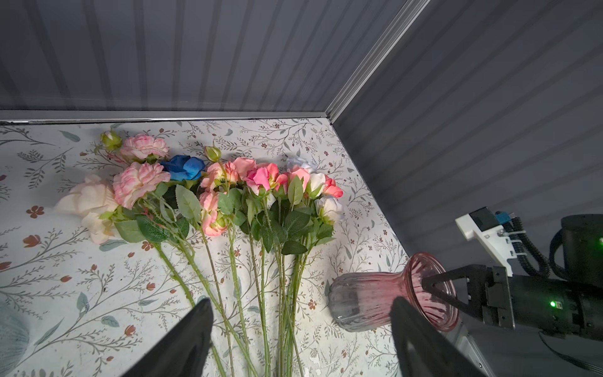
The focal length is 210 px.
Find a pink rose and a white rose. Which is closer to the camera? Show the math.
Pink rose: pixel (139, 179), depth ≈ 31.4 cm
White rose: pixel (329, 208), depth ≈ 50.2 cm
Compare the depths: 31.4 < 50.2
Answer: pink rose
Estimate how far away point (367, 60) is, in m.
0.669
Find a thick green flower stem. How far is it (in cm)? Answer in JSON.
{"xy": [225, 318], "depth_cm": 33.4}
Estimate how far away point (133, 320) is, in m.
0.294
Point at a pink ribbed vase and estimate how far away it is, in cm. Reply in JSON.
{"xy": [363, 293], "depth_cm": 36.9}
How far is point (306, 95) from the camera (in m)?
0.691
